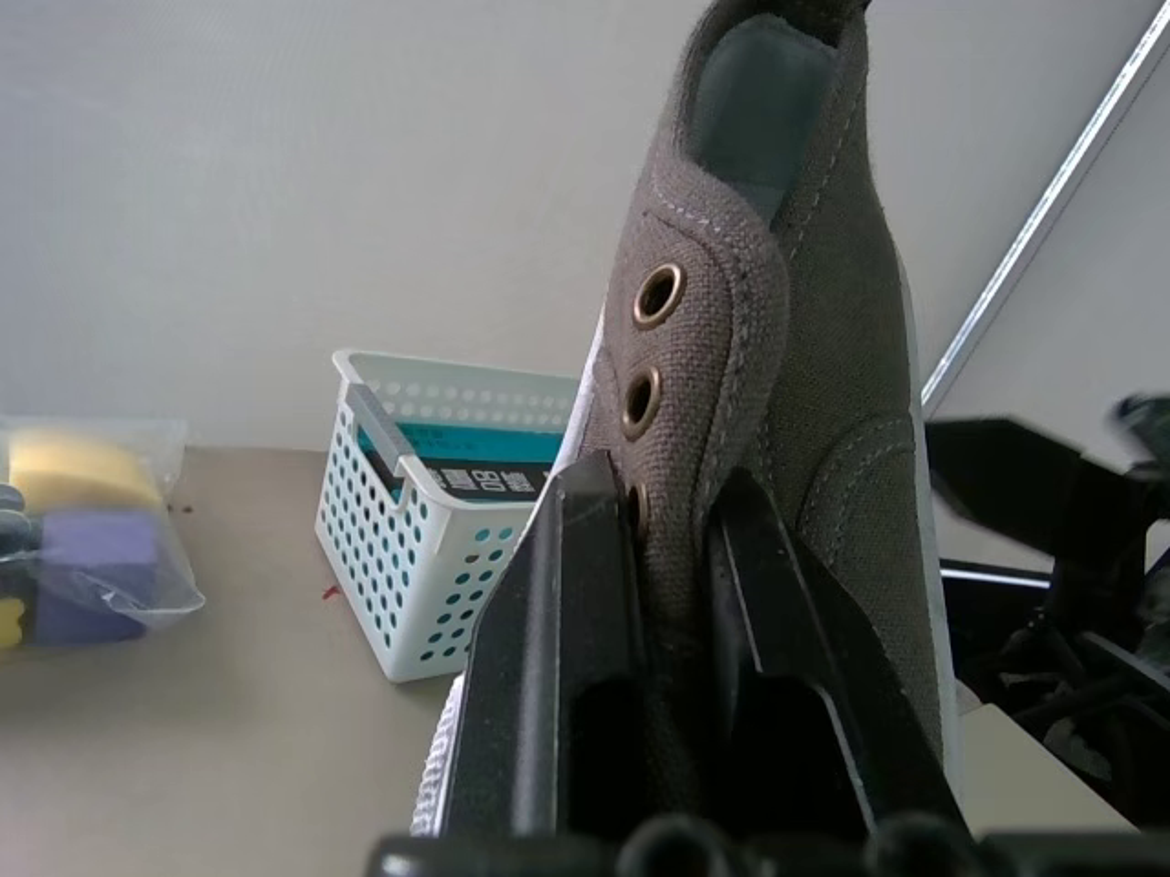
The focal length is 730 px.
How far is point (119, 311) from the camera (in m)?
0.510
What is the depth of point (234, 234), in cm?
52.1
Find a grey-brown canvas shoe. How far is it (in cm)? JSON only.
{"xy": [754, 348], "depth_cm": 7.5}
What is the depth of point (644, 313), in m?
0.086
